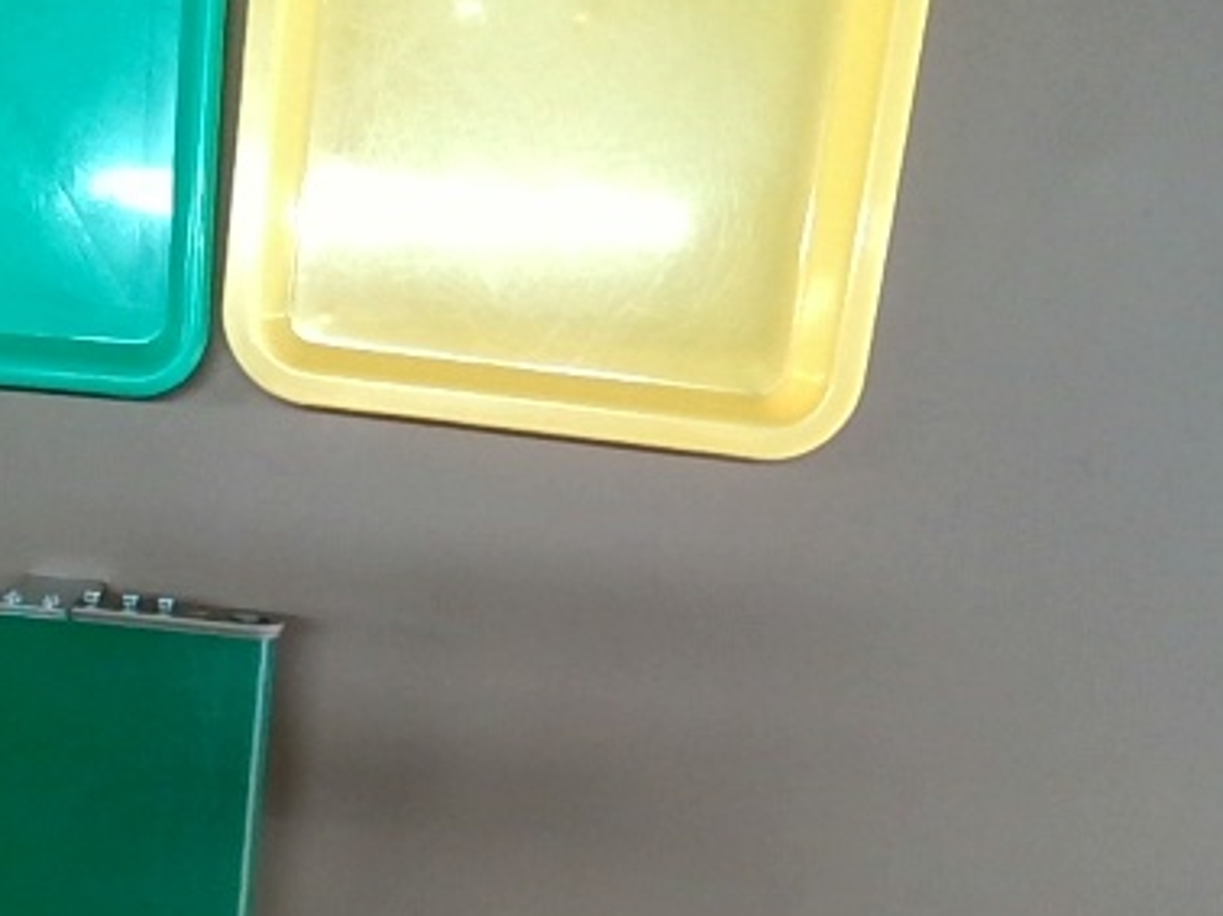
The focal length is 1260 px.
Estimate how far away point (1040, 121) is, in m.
0.524
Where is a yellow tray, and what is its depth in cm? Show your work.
Location: (583, 63)
Edges: (242, 79), (903, 136)
Size in the image = √((903 − 242)² + (136 − 79)²) = 663 px
Physical size ≈ 26.6 cm
Depth = focal length × physical size ÷ size in the image = 1260 × 26.6 ÷ 663 = 50.6 cm
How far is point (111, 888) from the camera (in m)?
0.507
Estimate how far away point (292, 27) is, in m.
0.502
